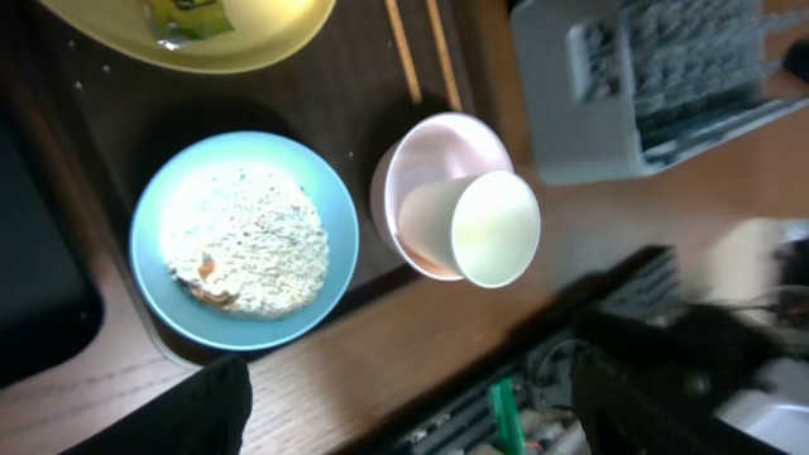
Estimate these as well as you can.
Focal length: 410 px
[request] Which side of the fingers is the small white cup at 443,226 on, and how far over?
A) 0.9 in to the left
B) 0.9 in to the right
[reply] B) 0.9 in to the right
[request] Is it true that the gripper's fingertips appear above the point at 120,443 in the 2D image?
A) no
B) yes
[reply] B) yes
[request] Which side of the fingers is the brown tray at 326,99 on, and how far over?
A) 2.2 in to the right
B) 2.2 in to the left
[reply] B) 2.2 in to the left
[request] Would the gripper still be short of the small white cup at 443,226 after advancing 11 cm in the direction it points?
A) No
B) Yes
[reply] B) Yes
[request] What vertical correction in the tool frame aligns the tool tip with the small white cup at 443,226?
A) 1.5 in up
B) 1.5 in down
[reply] B) 1.5 in down
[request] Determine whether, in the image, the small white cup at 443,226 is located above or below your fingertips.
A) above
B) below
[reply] A) above
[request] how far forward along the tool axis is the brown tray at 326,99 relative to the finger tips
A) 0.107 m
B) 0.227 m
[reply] B) 0.227 m
